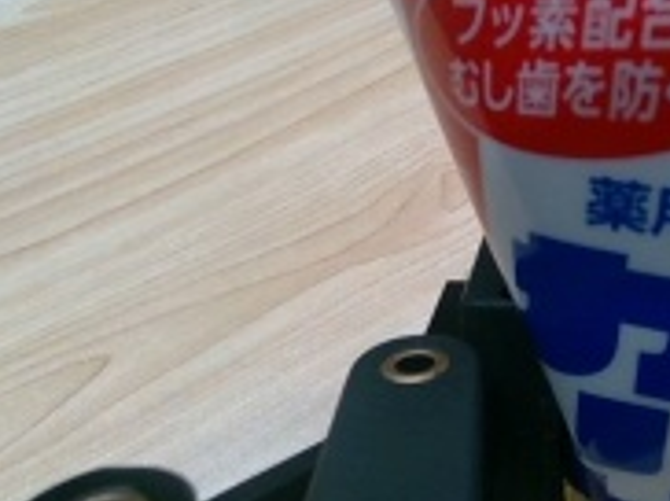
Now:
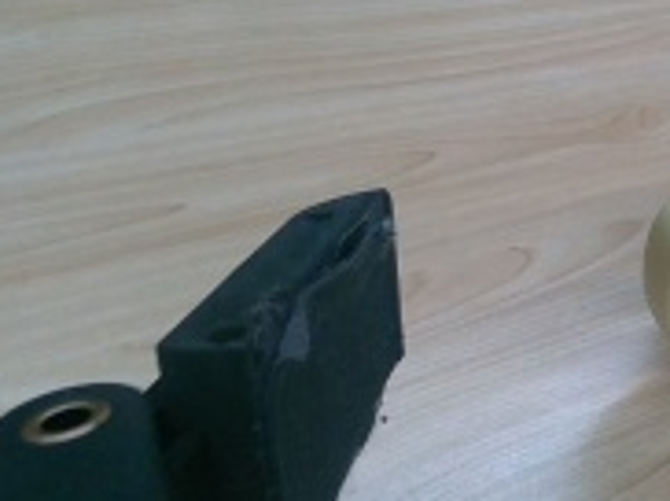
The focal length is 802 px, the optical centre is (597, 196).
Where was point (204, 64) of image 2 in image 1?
out of view
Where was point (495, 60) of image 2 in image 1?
[221, 144]
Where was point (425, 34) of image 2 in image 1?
[115, 127]
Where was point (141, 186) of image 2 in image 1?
out of view
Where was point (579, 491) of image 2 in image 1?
out of view
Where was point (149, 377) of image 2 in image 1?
out of view
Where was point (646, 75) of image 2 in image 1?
hidden
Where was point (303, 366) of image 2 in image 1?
on the gripper
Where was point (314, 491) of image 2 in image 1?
on the gripper
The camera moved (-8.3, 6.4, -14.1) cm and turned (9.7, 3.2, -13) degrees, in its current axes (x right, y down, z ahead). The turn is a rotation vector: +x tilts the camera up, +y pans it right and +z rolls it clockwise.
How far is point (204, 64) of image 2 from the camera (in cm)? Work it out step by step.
Same point in image 1: out of view, so can't triangulate
Estimated depth ~ 35.3 cm
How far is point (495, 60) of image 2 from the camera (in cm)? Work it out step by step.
Same point in image 1: (221, 144)
Lens distortion: small
Corrected for the turn = (221, 144) rotated by (-9.7, -3.2, 13) degrees = (174, 189)
Shift in x = 174 - 495 = -321 px
Pixels from centre = 174 - 597 = -423 px
Depth = (focal length * move right - pixels from centre * move ahead) / shift = (802 * (-8.3) - (-423) * (-14.1)) / (-321) = (-6656.6 - 5964.3) / (-321) = -12620.9 / (-321) = 39.3 cm
